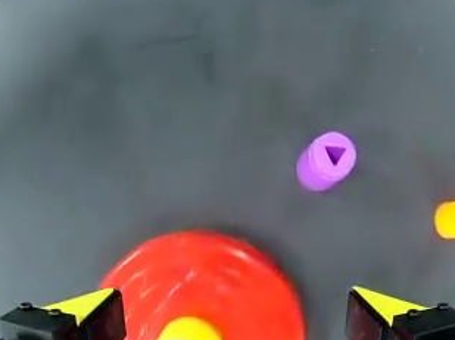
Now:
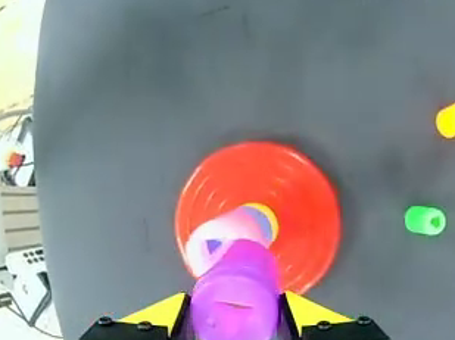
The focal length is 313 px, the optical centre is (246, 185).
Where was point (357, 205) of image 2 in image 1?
[326, 319]
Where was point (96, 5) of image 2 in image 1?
[39, 12]
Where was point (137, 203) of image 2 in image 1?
[51, 280]
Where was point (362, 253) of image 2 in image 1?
out of view
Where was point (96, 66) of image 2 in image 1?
[22, 92]
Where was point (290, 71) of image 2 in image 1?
[260, 136]
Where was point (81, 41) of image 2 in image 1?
[14, 56]
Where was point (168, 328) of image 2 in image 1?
on the gripper
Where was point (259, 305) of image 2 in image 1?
moved
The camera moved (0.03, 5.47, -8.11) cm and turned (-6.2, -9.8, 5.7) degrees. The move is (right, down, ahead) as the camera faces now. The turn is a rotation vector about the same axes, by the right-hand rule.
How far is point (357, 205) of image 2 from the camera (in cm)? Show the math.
Match in image 1: (326, 319)
Lens distortion: too large to triangulate
Depth: about 30.7 cm
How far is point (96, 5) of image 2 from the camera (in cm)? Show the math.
Match in image 1: (39, 12)
Lens distortion: too large to triangulate
Depth: about 38.0 cm
